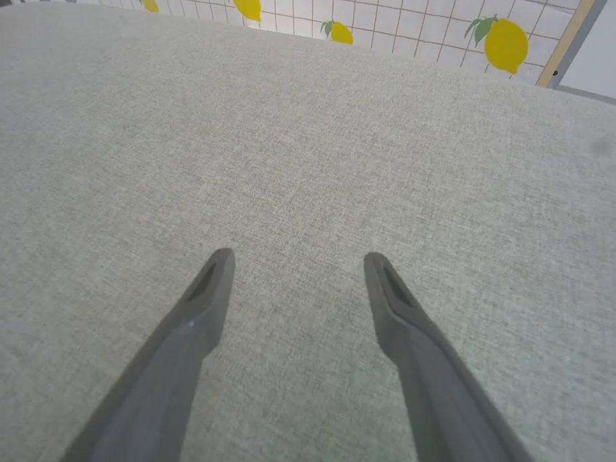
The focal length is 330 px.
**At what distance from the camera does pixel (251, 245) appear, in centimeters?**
14 centimeters

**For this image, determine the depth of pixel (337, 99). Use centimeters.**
21 centimeters

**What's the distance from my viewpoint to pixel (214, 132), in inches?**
7 inches

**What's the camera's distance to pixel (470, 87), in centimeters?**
23 centimeters

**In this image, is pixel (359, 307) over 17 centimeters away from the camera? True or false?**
false

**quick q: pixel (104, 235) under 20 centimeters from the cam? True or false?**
true

